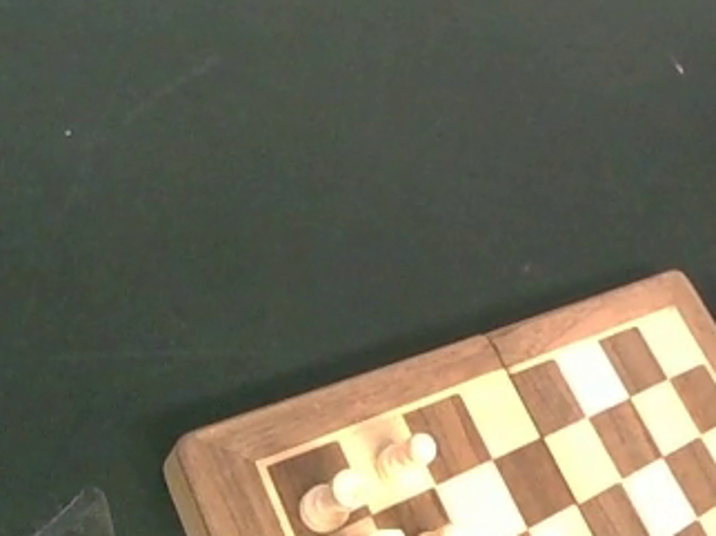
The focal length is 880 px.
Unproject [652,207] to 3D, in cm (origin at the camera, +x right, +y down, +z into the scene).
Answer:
(17.8, -3.6, 51.1)

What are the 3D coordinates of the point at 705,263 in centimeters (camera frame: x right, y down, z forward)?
(20.9, -0.3, 50.5)

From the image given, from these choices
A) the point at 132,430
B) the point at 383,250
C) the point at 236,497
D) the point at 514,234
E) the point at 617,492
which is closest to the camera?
the point at 236,497

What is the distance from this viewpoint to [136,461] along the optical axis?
1.068 feet

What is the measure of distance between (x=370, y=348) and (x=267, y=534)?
0.349 feet

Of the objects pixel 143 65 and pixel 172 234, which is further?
pixel 143 65

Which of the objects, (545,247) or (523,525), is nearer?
(523,525)

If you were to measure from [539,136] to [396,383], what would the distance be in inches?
8.45

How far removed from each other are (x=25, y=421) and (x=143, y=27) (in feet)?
0.660

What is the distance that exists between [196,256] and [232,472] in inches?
4.08

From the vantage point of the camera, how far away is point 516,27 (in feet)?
1.798

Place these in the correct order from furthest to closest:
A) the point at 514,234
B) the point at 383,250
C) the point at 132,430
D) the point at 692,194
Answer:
the point at 692,194, the point at 514,234, the point at 383,250, the point at 132,430

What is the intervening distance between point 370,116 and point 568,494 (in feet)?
0.709

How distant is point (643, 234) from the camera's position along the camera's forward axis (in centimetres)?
49.6

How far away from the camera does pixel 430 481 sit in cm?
33.7

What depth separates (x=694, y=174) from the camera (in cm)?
54.6

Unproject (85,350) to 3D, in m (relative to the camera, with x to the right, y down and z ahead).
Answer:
(-0.101, 0.031, 0.340)

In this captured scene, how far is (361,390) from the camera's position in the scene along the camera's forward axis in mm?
345

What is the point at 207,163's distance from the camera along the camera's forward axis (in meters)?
0.403

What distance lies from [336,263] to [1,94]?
0.518 feet

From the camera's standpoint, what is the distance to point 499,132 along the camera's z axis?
49.1 centimetres

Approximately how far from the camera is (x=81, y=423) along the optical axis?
32.6 centimetres

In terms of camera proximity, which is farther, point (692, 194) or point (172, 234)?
point (692, 194)
